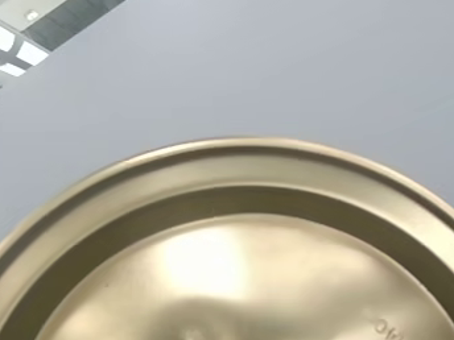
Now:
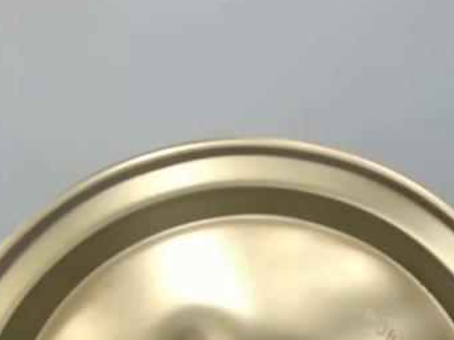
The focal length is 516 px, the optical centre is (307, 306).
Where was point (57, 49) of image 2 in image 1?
[103, 128]
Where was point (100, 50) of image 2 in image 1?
[143, 130]
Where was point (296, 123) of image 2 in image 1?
hidden
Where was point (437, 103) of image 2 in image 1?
out of view
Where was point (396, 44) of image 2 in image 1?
[416, 129]
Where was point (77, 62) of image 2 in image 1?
[120, 140]
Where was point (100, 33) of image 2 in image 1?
[144, 115]
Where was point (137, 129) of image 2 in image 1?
hidden
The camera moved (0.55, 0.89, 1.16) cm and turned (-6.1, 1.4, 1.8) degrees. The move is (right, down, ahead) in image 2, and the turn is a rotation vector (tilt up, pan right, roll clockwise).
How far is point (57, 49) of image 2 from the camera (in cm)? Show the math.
In image 1: (103, 128)
Lens distortion: too large to triangulate
Depth by eye ≈ 32.9 cm
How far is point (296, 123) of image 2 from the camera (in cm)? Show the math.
In image 1: hidden, so can't triangulate
Depth by eye ≈ 36.6 cm
